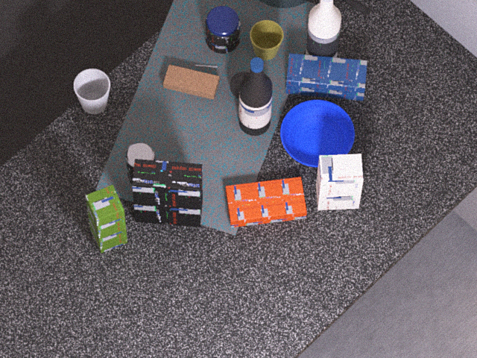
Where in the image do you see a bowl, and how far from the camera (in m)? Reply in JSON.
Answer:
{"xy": [317, 131], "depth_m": 4.879}

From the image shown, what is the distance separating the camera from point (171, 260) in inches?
186.82

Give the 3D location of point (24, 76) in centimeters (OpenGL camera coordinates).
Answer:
(-56.0, 26.9, -539.1)

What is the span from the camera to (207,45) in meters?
4.96

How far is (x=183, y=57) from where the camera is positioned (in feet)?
16.27

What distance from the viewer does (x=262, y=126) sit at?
15.872 feet

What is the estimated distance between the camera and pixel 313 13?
4778mm

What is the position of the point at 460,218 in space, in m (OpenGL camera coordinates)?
(0.618, -0.111, -5.730)

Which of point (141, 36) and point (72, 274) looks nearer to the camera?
point (72, 274)

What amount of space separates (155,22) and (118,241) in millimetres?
1224

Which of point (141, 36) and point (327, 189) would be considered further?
point (141, 36)

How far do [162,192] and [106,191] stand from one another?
0.12 metres

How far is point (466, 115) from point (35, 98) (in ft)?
4.15

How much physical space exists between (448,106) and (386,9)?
0.30 metres

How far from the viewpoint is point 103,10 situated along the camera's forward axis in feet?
17.97

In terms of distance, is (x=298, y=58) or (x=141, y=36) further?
(x=141, y=36)

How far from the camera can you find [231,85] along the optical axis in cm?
487.6

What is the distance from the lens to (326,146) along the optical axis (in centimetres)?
486.4
